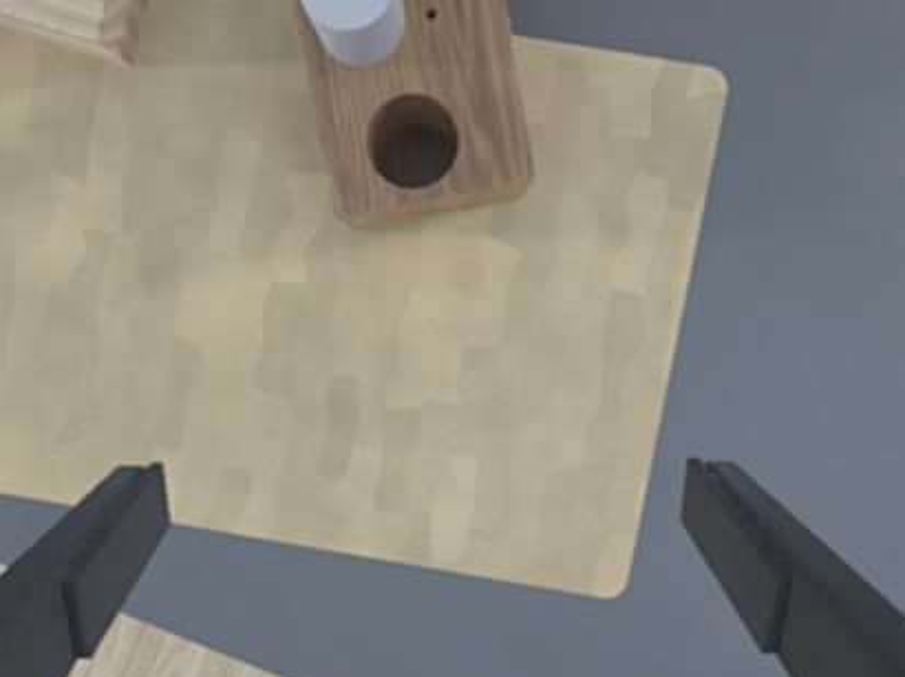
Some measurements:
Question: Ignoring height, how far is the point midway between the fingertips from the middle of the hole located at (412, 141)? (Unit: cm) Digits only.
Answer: 10.3

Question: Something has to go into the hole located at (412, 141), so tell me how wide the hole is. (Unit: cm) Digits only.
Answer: 4.2

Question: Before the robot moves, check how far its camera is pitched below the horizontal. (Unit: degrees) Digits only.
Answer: 88

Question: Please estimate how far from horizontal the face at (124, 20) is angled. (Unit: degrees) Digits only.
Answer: 90

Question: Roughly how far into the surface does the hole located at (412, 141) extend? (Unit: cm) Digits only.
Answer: 6.5

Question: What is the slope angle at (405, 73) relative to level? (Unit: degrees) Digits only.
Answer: 0

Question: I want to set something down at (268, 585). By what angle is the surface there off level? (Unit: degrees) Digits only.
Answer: 0

